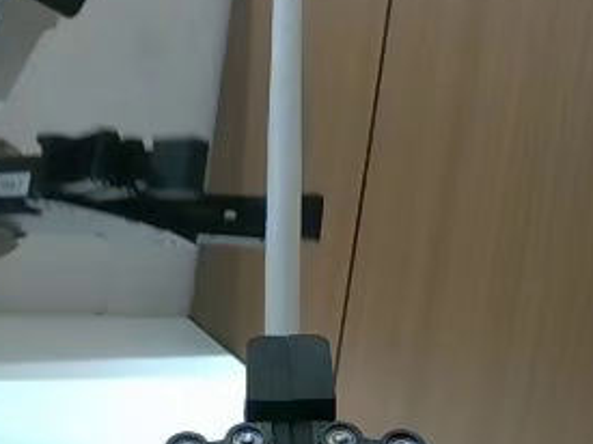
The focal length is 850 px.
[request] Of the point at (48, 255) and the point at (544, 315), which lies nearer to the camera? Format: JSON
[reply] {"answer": "point at (544, 315)"}
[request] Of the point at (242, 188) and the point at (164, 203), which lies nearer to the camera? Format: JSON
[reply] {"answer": "point at (164, 203)"}
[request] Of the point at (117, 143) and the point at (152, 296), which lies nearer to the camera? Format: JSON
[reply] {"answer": "point at (117, 143)"}
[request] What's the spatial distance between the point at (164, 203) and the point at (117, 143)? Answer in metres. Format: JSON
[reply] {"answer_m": 0.036}
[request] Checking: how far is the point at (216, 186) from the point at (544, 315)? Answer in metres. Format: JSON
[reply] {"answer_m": 0.569}
